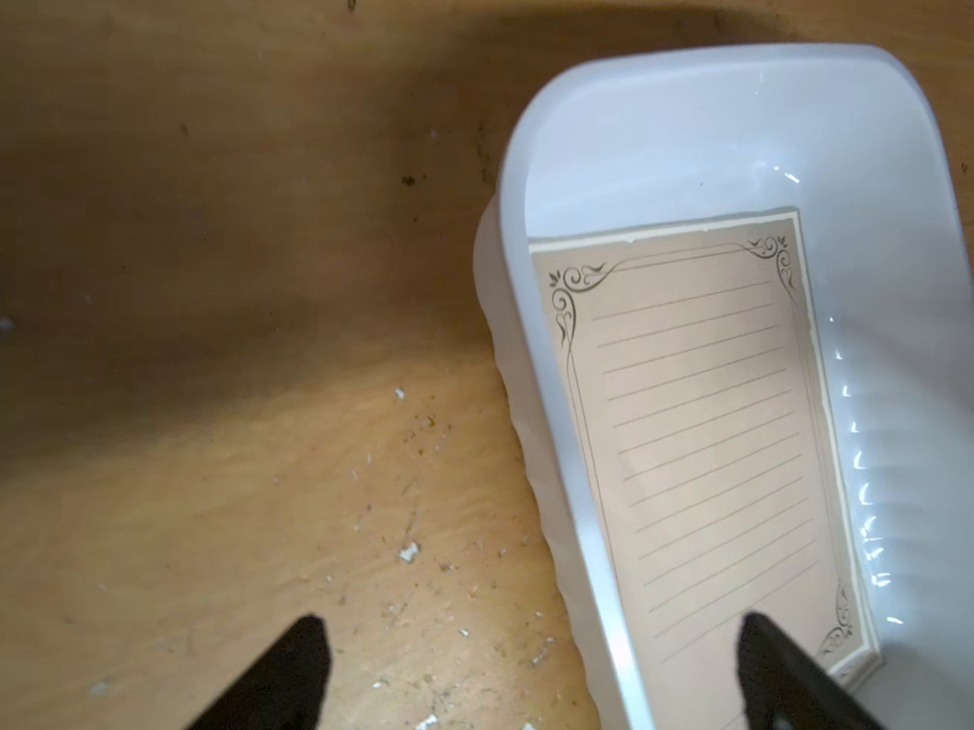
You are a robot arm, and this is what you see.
### For the next grasp on the paper at column 706, row 419, shift left or shift right?
Right

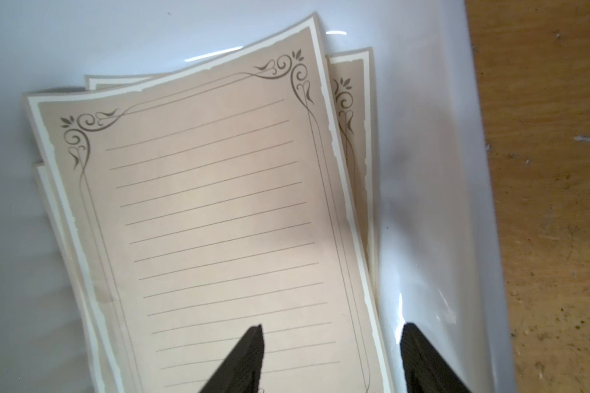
### For the next grasp on the stationery paper at column 217, row 227, shift left or shift right?
Left

